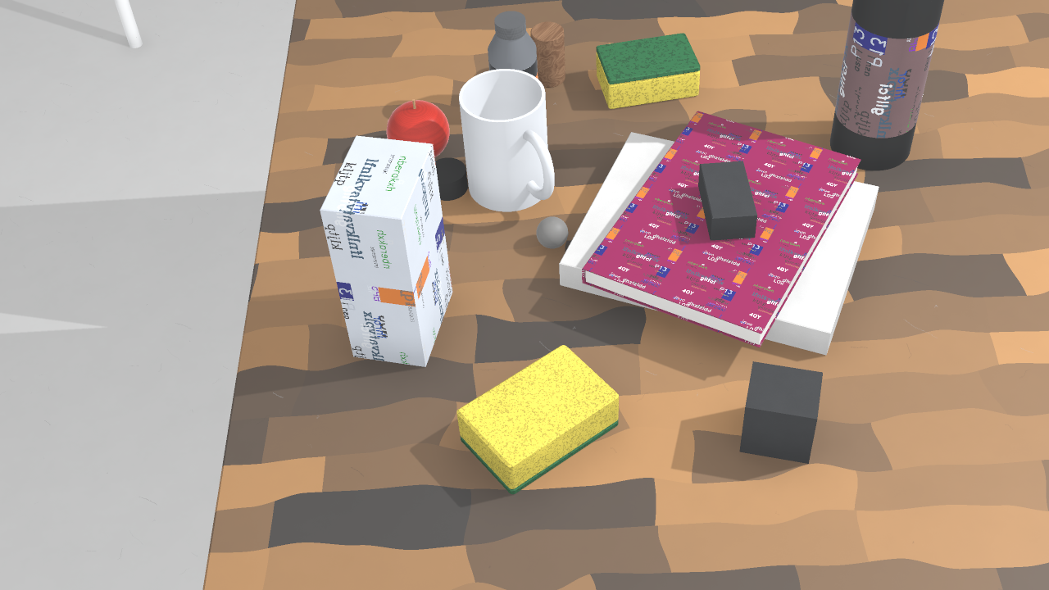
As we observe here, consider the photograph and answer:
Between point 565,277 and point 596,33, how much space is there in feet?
1.257

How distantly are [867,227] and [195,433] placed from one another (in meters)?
1.216

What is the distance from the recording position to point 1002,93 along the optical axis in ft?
4.126

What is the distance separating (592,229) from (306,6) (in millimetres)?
517

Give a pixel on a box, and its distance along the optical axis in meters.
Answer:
[388, 249], 0.950 meters

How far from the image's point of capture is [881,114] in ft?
3.735

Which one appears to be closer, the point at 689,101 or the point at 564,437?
the point at 564,437

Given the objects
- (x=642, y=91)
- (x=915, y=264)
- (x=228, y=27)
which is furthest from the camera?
(x=228, y=27)

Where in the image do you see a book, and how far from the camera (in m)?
(724, 273), 1.041 m

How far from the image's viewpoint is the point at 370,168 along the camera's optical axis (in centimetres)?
96.4

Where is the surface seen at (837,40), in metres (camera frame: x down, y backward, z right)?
(-0.271, -1.332, 0.333)

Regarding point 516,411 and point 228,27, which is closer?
point 516,411

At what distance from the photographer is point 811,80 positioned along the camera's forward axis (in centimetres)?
128.7

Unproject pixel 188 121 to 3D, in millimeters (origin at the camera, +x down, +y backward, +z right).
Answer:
(-348, -2517, -676)

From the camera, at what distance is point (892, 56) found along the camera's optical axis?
3.585 ft

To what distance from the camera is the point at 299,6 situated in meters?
1.427

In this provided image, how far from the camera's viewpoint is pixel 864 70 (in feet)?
3.661

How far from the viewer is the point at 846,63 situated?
1.135 m

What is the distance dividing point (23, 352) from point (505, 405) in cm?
141.0
